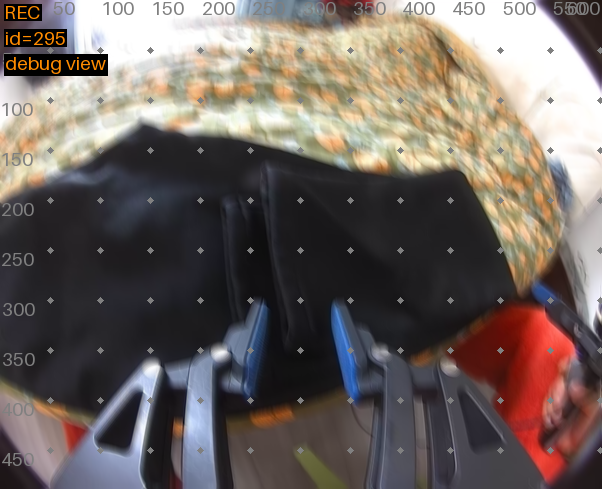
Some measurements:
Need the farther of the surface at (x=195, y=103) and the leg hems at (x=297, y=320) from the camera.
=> the surface at (x=195, y=103)
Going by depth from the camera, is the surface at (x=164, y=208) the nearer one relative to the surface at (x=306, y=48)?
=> yep
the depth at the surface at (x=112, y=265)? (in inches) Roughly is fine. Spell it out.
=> five inches
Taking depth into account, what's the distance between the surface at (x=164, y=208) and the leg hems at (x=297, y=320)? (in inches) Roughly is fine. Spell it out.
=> five inches
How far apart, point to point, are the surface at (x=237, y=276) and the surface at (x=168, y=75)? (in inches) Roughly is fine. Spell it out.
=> sixteen inches
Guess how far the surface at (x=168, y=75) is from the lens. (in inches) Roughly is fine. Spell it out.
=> eleven inches
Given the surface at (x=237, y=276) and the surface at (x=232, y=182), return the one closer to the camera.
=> the surface at (x=237, y=276)
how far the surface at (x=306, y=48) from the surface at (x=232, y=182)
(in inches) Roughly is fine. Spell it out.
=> twenty-nine inches
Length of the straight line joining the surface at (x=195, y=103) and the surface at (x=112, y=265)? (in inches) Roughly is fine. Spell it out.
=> ten inches
